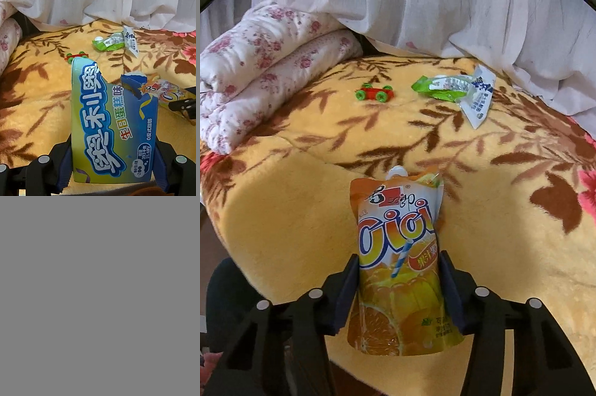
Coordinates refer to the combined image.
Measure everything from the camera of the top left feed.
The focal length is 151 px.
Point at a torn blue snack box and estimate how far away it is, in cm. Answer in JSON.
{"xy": [112, 121], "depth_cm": 8.6}
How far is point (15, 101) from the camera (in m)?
0.324
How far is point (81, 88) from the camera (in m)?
0.090
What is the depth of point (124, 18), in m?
0.596
